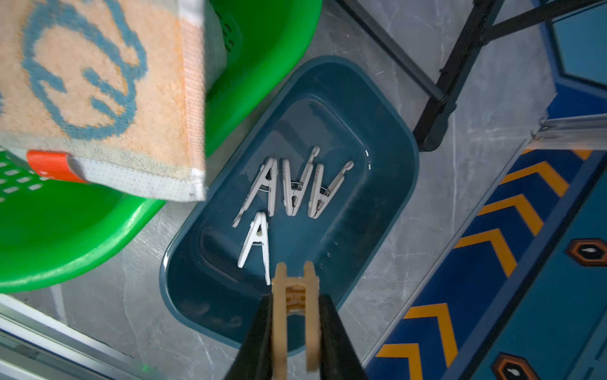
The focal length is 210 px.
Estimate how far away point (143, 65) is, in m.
0.093
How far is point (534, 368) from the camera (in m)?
0.274
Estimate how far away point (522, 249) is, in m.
0.360
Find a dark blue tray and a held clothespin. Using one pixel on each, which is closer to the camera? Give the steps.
Dark blue tray: at (377, 132), depth ≈ 23.5 cm
Held clothespin: at (279, 329), depth ≈ 7.1 cm
Depths: 7.1 < 23.5
Closer to the camera: held clothespin
